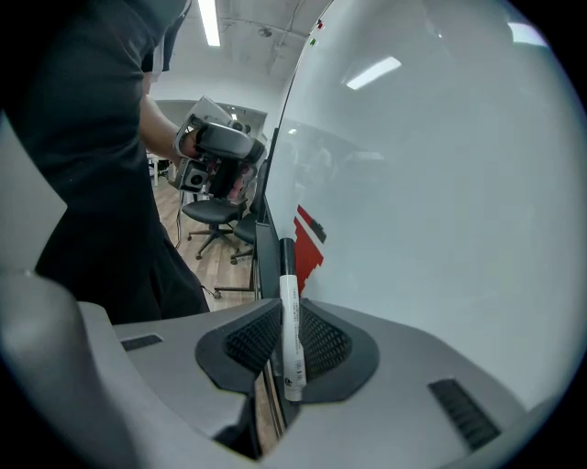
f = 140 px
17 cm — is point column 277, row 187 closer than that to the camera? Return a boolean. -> False
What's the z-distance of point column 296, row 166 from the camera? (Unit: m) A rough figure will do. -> 0.26 m.
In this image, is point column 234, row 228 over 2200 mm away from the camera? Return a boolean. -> False
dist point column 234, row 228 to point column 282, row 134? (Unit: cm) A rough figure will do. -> 84 cm.
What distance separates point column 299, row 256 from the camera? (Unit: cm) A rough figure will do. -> 20 cm.
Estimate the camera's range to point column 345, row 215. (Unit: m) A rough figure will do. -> 0.11 m.
